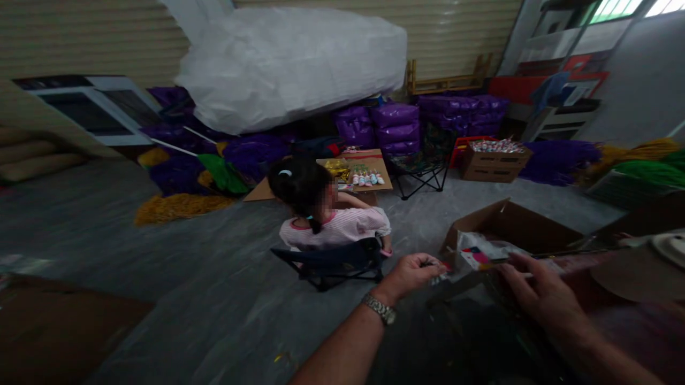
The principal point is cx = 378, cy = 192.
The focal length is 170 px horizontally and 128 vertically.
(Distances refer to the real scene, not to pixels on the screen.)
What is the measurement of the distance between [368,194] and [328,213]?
37.9cm

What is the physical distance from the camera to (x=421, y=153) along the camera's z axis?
144.0 centimetres

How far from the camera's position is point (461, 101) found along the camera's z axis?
1.59 meters

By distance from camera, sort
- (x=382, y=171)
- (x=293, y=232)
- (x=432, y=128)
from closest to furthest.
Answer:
(x=293, y=232) < (x=382, y=171) < (x=432, y=128)

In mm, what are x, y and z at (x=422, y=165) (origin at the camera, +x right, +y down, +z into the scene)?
(348, -280, 1358)

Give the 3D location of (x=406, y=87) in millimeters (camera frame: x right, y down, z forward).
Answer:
(390, -1946, 2382)

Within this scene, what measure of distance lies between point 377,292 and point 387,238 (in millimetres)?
617

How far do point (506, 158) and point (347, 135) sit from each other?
134.7 cm

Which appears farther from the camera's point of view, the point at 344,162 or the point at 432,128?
the point at 432,128

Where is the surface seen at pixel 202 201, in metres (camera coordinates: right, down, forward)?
(-1.472, 0.098, 1.436)

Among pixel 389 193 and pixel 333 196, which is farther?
pixel 389 193

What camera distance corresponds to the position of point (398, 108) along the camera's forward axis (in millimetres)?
1394

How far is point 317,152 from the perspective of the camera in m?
0.99

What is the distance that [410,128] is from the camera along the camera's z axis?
1.39 m

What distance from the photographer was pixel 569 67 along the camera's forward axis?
4.298ft

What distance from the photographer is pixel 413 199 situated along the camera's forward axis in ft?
4.70

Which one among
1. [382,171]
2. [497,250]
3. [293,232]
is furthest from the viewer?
[382,171]

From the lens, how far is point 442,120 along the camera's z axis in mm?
1693

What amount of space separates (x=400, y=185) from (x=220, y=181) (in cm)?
140.4

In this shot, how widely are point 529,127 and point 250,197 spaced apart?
8.060 ft

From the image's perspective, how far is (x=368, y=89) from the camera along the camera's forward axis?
4.822 feet

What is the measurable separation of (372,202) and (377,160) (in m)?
0.39

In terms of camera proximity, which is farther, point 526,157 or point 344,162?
point 526,157
